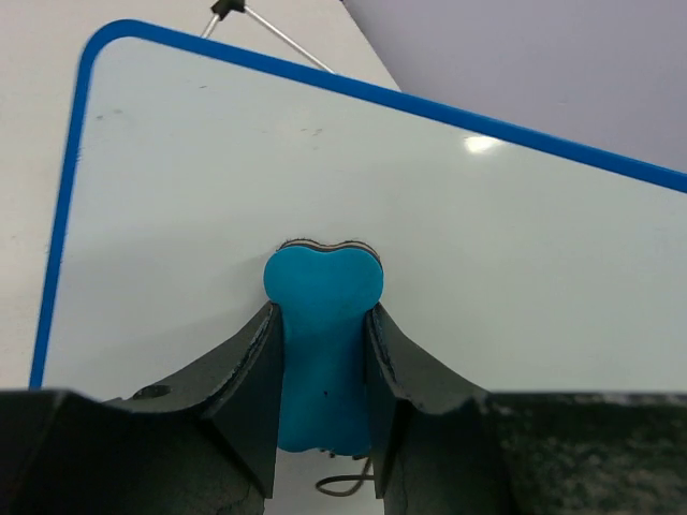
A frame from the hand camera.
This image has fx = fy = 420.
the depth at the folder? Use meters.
Folder not found

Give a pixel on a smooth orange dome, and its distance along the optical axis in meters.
Not in view

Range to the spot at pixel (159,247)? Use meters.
0.148 m

